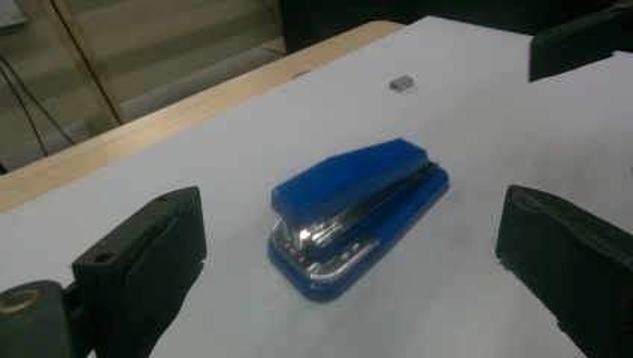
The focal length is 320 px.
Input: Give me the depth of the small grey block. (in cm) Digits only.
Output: 34.1
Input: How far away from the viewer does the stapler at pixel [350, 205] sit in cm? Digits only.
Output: 17.5
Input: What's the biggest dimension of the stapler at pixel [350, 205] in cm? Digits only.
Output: 11.3
